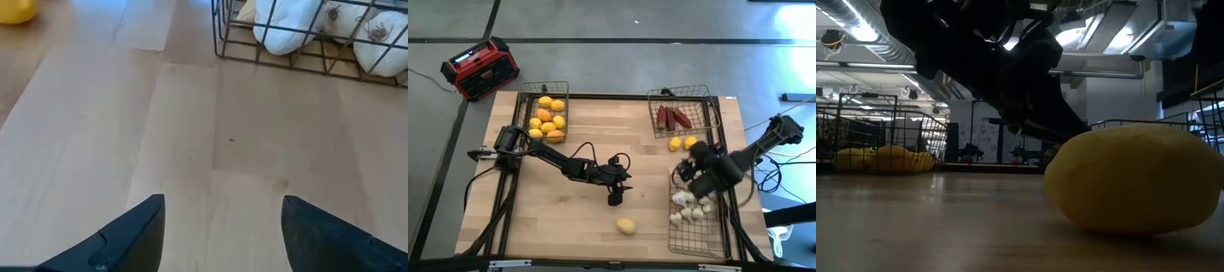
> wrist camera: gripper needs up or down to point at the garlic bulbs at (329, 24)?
up
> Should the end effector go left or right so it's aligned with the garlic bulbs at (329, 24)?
right
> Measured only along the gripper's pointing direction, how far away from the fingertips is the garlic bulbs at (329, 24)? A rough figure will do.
~185 millimeters
